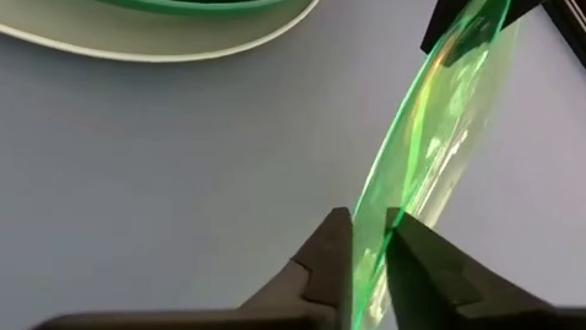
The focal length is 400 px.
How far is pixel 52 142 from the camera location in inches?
6.69

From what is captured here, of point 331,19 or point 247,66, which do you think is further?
point 331,19

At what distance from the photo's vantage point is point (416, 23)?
30.1 cm

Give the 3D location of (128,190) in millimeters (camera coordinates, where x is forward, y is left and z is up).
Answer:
(177, 70, -11)

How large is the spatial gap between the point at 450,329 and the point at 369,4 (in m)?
0.264

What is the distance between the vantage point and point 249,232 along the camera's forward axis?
0.196 meters

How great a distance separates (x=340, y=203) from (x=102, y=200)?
11.8cm

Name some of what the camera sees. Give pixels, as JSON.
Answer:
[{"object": "small translucent green plate", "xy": [438, 138]}]

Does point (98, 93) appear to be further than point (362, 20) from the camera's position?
No

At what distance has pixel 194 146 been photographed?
19.6 centimetres

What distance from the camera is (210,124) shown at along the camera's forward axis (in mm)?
203

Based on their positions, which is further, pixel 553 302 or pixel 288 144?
pixel 553 302

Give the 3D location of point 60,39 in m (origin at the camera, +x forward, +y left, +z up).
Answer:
(0.170, 0.095, 0.051)

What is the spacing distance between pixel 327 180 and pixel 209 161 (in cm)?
6.7

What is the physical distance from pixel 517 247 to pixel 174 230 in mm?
243

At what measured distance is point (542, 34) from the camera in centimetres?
39.2

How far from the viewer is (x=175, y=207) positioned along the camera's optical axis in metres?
0.184

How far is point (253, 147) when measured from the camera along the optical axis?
21.0cm
